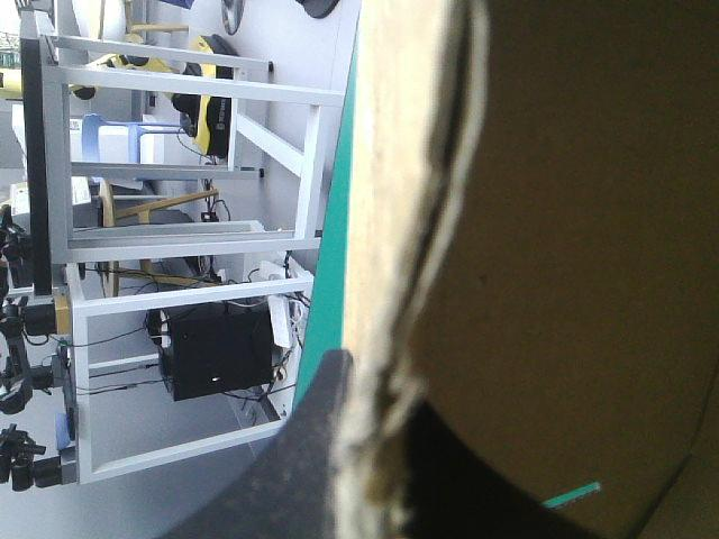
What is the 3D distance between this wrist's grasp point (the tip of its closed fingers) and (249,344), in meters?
2.546

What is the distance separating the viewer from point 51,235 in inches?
71.59

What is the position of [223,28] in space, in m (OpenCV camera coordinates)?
(-0.845, -1.371, 3.582)

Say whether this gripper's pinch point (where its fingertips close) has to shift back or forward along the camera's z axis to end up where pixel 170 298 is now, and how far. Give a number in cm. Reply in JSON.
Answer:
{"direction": "forward", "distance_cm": 197.1}

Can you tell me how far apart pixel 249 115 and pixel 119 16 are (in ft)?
3.478

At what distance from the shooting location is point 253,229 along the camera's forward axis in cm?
305.4

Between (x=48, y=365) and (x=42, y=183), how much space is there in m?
0.972

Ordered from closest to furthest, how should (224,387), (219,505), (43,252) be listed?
(219,505) → (43,252) → (224,387)

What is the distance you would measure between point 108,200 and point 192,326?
4.735ft

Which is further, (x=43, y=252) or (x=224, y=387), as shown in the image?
(x=224, y=387)

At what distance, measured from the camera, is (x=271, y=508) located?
2.53 inches

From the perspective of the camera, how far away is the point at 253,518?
0.203 feet

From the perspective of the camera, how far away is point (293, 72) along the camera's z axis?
108.76 inches

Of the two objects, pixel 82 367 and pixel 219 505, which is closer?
pixel 219 505

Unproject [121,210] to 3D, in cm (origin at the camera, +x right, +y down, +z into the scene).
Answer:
(-143.8, -19.6, 344.7)

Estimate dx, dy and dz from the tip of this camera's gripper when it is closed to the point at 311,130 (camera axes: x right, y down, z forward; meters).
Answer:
(-0.185, -0.503, 2.224)

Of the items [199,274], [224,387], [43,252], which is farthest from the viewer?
[199,274]

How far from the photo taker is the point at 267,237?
2382mm

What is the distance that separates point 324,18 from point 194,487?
8.091ft

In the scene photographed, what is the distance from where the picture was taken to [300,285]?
246.0 cm

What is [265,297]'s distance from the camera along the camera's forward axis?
261.6 centimetres

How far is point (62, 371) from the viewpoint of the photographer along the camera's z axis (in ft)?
7.328

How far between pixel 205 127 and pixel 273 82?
23.20 inches

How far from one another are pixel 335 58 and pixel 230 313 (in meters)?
1.212

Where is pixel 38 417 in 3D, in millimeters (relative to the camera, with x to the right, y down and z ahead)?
(-1521, 843, 2702)

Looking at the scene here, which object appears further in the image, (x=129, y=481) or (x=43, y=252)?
(x=129, y=481)

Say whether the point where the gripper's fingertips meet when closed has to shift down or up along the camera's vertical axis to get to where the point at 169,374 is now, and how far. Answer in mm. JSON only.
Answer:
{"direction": "down", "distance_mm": 554}
